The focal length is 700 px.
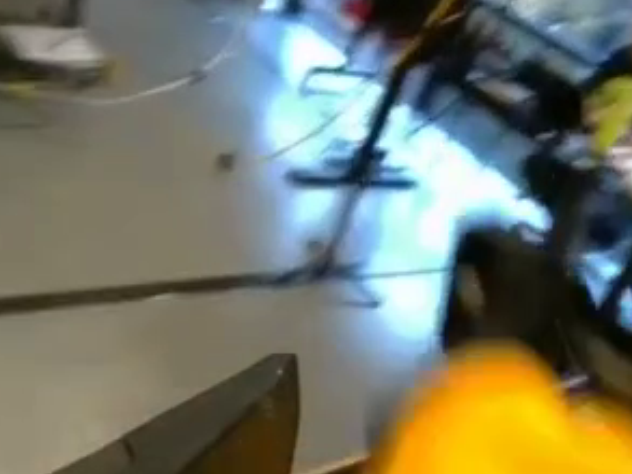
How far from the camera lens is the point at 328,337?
2.153 m

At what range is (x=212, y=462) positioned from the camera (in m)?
0.077

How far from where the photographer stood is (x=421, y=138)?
384.6 cm

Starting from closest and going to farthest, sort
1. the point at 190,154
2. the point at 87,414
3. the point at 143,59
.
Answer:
the point at 87,414 → the point at 190,154 → the point at 143,59

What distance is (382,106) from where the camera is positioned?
2.715 metres

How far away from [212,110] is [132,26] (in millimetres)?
828

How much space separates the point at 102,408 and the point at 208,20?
10.365 ft

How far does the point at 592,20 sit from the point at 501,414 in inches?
135.51

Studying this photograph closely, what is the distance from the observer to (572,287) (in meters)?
0.218

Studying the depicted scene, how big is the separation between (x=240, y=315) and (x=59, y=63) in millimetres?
1408

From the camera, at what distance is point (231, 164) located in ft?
9.720

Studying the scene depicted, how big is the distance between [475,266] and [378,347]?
198.5cm

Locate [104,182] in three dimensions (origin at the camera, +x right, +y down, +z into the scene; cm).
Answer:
(-69.6, -18.2, 248.7)

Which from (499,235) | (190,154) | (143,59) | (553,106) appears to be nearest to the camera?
(499,235)

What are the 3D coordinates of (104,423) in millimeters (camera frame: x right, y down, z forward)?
(-457, 412, 1601)

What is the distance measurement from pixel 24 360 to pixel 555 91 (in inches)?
71.12

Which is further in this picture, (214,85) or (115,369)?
(214,85)

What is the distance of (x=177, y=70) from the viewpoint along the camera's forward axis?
349.3 cm

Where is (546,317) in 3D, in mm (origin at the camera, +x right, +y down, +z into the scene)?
(73, 25, 211)

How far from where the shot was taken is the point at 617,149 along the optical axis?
2.219m

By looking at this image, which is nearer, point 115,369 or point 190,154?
point 115,369

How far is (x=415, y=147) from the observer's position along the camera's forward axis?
3742 millimetres

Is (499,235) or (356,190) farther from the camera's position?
(356,190)
